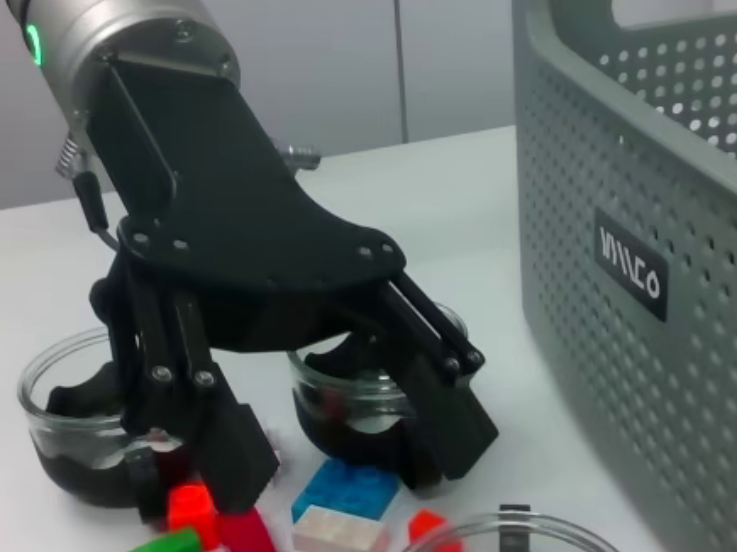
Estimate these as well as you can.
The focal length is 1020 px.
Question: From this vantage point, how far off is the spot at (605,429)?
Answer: 0.392 m

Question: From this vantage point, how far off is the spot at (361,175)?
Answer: 0.705 m

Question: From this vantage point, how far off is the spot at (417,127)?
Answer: 0.831 m

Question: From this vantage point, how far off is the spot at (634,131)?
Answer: 0.306 m

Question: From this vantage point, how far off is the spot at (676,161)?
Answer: 0.286 m

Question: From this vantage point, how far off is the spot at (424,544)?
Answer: 0.318 m

